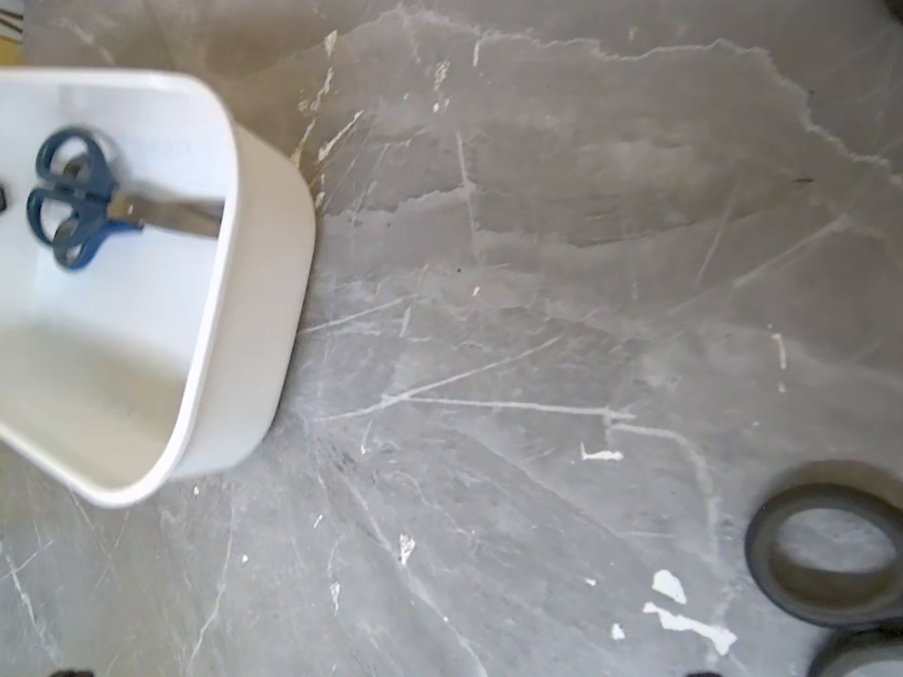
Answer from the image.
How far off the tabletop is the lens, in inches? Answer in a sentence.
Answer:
The camera is at 7.9 in.
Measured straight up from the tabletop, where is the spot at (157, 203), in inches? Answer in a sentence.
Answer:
It's 0.7 in up.
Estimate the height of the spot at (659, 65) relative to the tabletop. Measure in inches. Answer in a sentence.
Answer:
It's 0.0 in up.
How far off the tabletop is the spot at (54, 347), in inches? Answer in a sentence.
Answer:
Its height is 1.2 in.
